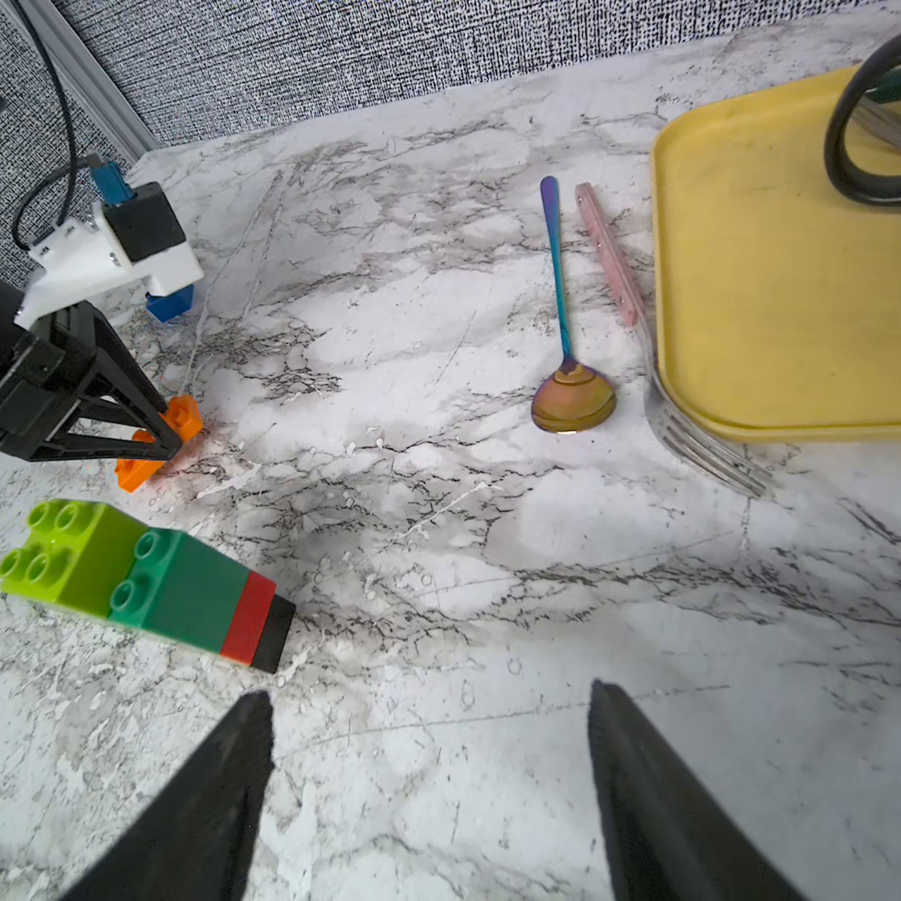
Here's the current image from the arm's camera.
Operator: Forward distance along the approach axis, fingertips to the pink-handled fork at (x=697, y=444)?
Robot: 128 millimetres
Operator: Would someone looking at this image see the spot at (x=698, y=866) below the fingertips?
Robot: yep
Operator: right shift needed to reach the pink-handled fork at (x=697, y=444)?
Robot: yep
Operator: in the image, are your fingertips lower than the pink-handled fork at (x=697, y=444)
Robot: yep
